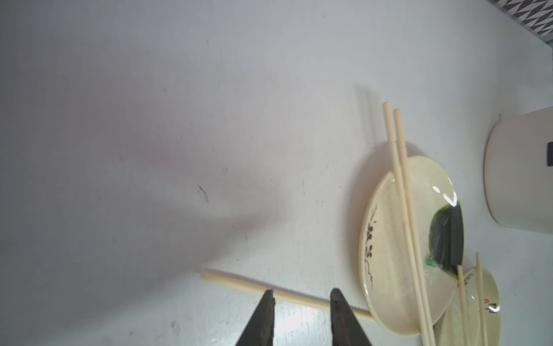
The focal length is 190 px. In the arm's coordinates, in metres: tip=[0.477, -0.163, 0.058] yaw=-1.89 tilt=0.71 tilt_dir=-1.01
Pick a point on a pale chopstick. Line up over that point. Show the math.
Pale chopstick: pixel (231, 280)
Spot straight below the gripper: (265, 269)
Error right in the image ≈ -0.022 m
Error up in the image ≈ -0.003 m
Image right, in the arm's axes = (cos(yaw), sin(yaw)) = (cos(-1.89), sin(-1.89)) = (-0.314, -0.949)
Image up, in the arm's axes = (-sin(yaw), cos(yaw)) = (0.949, -0.314)
Move = error right × image right + error up × image up = -0.022 × (-0.314, -0.949) + (-0.003) × (0.949, -0.314) = (0.004, 0.022) m
New position = tip + move = (0.477, -0.163) + (0.004, 0.022) = (0.481, -0.141) m
Length of the move = √(0.004² + 0.022²) = 0.022 m
Lined up to begin with (within 0.02 m)? 0.022 ≥ 0.02, so no
